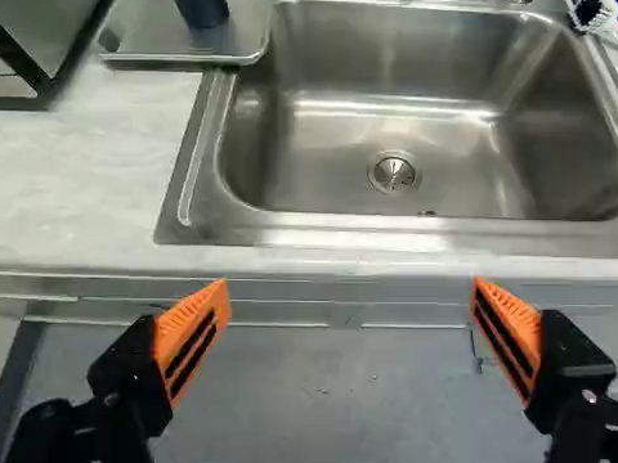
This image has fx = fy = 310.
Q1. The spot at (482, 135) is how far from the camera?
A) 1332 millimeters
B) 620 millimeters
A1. B

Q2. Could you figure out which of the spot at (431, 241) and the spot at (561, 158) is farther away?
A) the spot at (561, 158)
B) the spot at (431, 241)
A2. A

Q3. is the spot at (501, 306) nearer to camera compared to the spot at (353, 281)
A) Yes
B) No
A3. A

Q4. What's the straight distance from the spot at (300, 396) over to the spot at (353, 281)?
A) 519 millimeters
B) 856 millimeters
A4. B

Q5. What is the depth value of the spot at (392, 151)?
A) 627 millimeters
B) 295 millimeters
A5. A

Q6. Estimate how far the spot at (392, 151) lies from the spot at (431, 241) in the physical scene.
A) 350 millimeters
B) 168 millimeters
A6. A

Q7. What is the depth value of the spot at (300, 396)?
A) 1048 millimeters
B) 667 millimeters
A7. A

